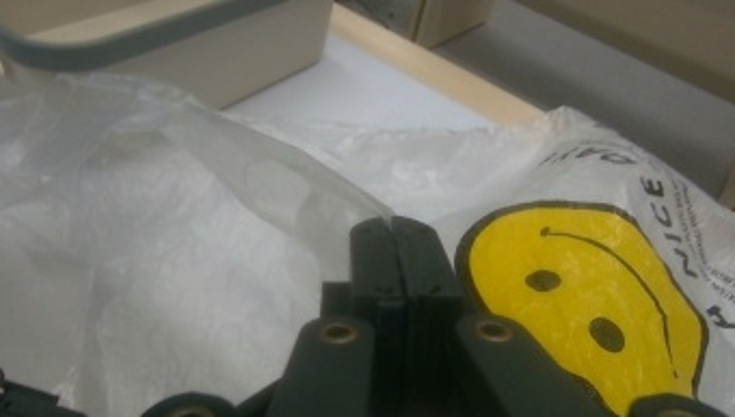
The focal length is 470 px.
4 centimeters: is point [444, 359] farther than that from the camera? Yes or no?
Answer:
Yes.
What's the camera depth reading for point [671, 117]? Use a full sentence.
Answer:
As far as I can tell, point [671, 117] is 195.9 centimeters from the camera.
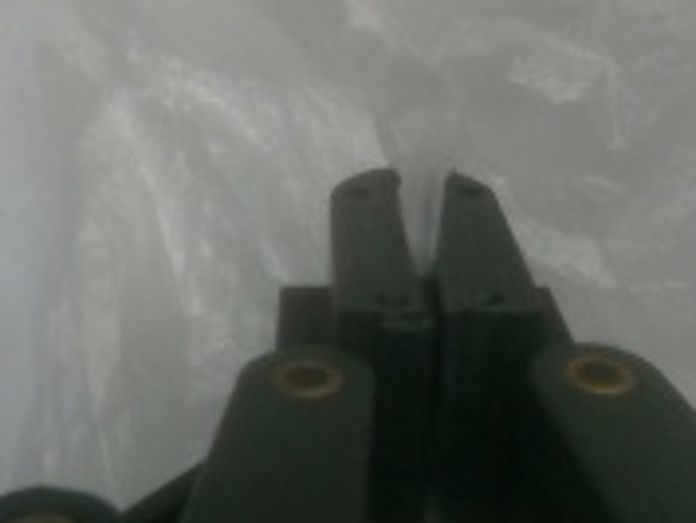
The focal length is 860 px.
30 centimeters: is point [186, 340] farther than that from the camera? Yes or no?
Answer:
No.
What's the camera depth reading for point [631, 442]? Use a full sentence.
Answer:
As far as I can tell, point [631, 442] is 6.5 centimeters from the camera.
